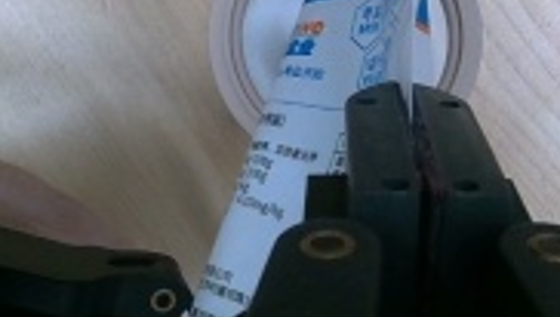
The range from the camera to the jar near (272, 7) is 7.5 in.
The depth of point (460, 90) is 7.4 in.
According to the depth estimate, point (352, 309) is 2.5 in from the camera.
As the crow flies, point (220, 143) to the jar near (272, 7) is 4.1 in.
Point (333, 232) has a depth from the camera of 3.0 in.
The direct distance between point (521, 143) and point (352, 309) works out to 9.4 in.
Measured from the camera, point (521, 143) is 11.1 in away.
